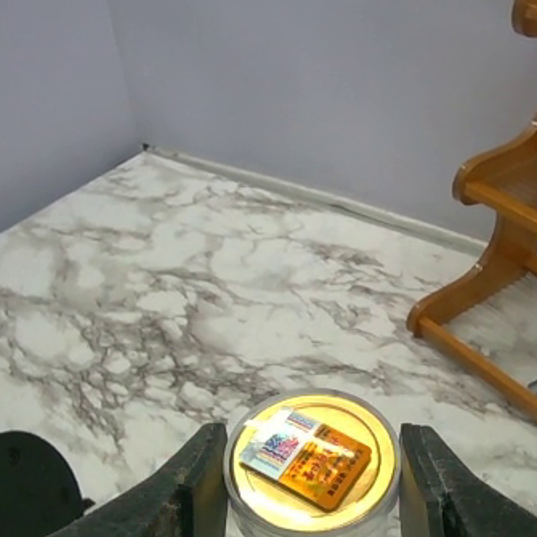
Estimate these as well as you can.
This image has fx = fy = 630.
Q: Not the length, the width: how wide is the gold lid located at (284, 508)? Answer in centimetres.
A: 3.6 cm.
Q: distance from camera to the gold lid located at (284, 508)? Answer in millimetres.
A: 130 mm.
